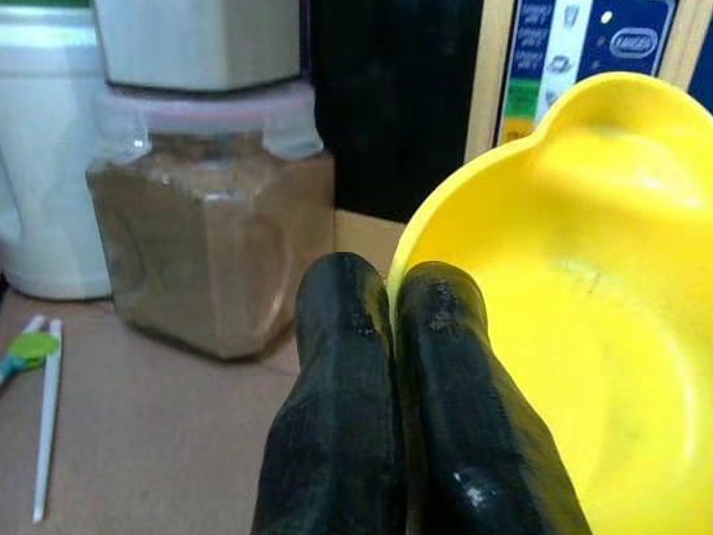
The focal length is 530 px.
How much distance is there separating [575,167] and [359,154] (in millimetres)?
190

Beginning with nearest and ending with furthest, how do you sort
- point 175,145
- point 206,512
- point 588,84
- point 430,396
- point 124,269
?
point 430,396 < point 588,84 < point 206,512 < point 175,145 < point 124,269

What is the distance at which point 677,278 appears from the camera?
147 mm

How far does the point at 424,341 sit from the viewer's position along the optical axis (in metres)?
0.075

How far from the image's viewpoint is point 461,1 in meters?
0.262

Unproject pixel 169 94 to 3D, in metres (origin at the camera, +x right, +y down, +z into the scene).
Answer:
(-0.093, -0.085, 0.259)

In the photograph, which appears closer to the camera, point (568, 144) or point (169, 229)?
point (568, 144)

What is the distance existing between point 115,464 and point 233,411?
0.059 meters

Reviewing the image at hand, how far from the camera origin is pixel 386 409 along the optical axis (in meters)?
0.062

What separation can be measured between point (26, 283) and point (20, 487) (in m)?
0.164

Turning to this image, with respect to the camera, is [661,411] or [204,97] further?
[204,97]

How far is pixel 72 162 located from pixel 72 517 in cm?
19.1

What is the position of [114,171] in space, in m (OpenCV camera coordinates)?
(-0.122, -0.049, 0.263)

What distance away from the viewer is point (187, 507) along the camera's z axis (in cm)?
21.8

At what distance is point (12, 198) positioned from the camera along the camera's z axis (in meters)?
0.317

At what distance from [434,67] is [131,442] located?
0.245 meters

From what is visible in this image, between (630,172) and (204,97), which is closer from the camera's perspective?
(630,172)

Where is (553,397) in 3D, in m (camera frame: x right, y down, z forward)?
(0.054, 0.036, 0.142)

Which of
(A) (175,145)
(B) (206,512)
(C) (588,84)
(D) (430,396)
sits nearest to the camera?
(D) (430,396)

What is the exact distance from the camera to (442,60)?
277mm

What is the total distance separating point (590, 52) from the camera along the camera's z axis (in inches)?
9.80

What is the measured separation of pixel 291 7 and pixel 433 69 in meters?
0.086

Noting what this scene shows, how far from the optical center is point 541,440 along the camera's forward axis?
61mm
